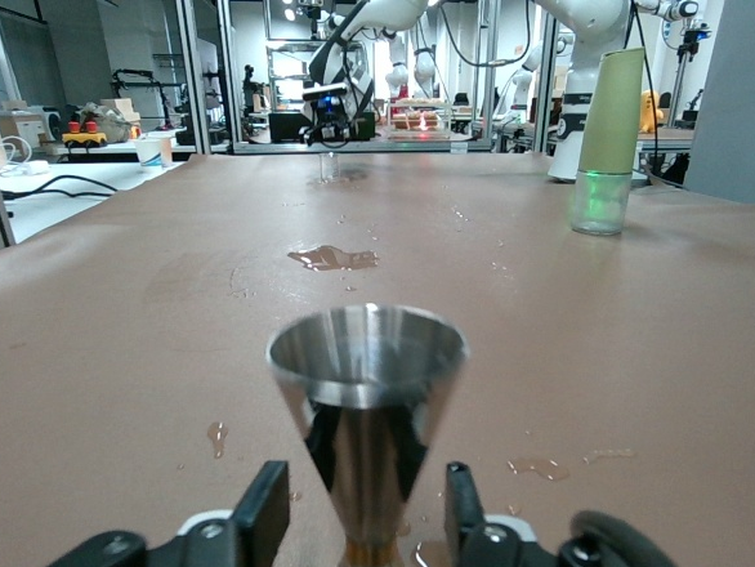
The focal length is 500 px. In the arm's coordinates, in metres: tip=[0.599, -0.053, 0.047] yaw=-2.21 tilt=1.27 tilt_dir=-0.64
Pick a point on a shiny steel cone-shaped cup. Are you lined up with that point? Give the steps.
Shiny steel cone-shaped cup: at (365, 373)
Where the gripper would land if lowered straight down: (365, 503)
Error right in the image ≈ 0.002 m
Error up in the image ≈ -0.008 m, after correcting for the viewing angle (in raw pixels, the point is above the landing spot)
Image right, in the arm's axes = (cos(yaw), sin(yaw)) = (cos(-2.21), sin(-2.21)) = (-0.597, -0.803)
Image up, in the arm's axes = (-sin(yaw), cos(yaw)) = (0.803, -0.597)
Move = error right * image right + error up * image up = 0.002 * (-0.597, -0.803) + (-0.008) * (0.803, -0.597) = (-0.008, 0.003) m
Goal = tip + move = (0.599, -0.053) + (-0.008, 0.003) = (0.591, -0.050) m
Distance to move = sqrt((-0.008)^2 + 0.003^2) = 0.009 m
Lined up (within 0.02 m)? 0.009 < 0.02, so yes
